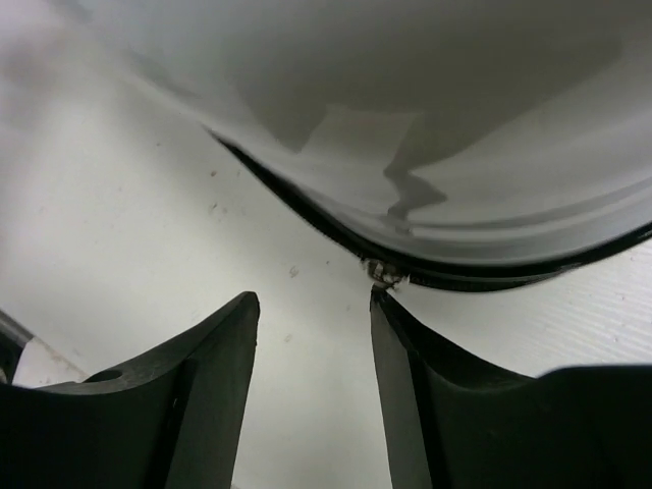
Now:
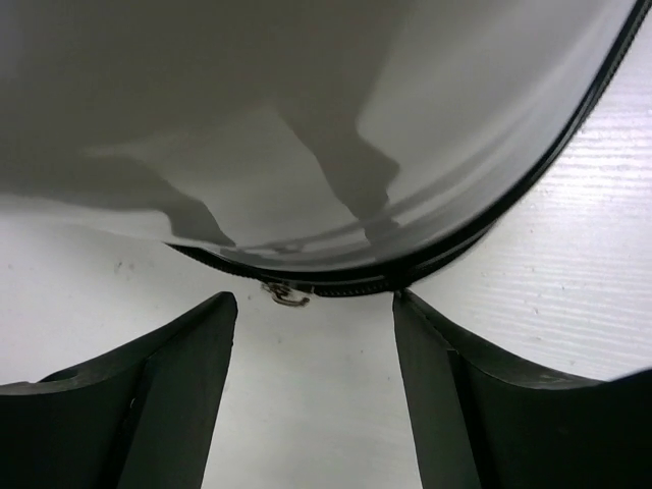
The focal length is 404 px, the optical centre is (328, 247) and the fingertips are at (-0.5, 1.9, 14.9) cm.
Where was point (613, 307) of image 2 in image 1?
out of view
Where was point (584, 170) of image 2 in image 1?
out of view
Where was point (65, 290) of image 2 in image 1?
[163, 219]
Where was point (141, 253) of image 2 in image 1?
[236, 199]
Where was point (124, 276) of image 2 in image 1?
[217, 218]
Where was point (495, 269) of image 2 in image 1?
[583, 288]
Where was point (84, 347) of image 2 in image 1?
[170, 275]
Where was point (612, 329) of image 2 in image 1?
out of view
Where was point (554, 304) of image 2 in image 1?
[638, 337]
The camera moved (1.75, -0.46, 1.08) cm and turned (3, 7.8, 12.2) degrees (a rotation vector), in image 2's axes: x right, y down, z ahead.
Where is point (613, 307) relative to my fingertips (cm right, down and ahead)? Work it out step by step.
Match in image 1: out of view, so can't triangulate
Depth by eye ≈ 20.0 cm
Right of the camera ≈ 14.4 cm
Down from the camera ≈ 3.0 cm
Offset = (right, down, depth) − fingertips = (14.4, 3.0, 20.0) − (-0.5, 1.9, 14.9) = (14.9, 1.1, 5.1) cm
Between the fingers? no
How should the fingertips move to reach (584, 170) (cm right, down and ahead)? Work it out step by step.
Match in image 1: out of view, so can't triangulate
Depth by eye ≈ 20.8 cm
Right of the camera ≈ 13.4 cm
Down from the camera ≈ -4.0 cm
Offset = (right, down, depth) − fingertips = (13.4, -4.0, 20.8) − (-0.5, 1.9, 14.9) = (13.9, -5.9, 5.9) cm
Between the fingers? no
